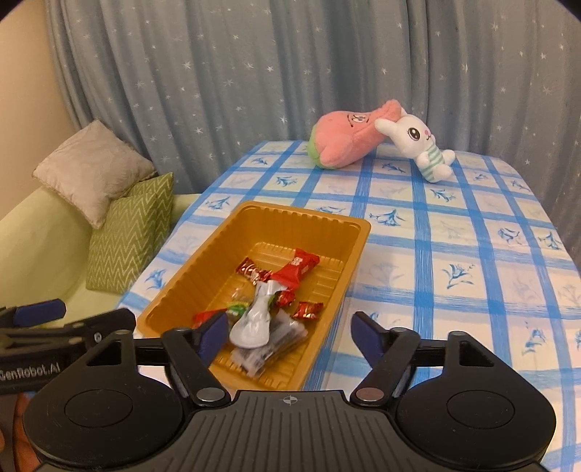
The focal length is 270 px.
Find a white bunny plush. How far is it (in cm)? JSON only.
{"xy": [410, 135], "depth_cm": 47.5}
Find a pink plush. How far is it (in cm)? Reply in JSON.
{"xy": [341, 136], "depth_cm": 54.4}
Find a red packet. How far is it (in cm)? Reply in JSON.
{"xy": [291, 274], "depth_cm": 36.9}
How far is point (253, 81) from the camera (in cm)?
74.7
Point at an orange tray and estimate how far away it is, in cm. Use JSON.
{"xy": [261, 231], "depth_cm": 45.1}
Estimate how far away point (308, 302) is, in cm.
34.2
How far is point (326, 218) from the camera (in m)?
0.387
